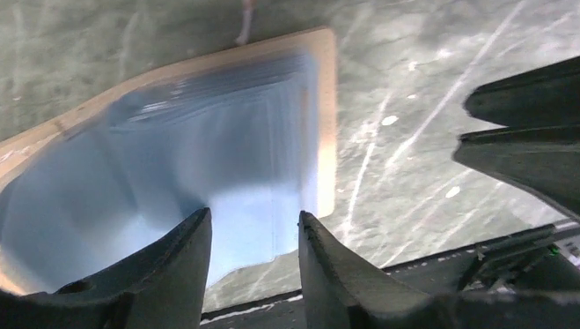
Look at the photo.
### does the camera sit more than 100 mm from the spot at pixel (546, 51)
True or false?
true

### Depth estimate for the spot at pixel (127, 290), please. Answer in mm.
The spot at pixel (127, 290) sits about 71 mm away.

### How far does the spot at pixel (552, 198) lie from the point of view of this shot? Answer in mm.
Approximately 131 mm.

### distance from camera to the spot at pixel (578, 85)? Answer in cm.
The spot at pixel (578, 85) sits about 12.0 cm away.

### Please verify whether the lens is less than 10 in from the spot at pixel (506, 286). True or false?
false

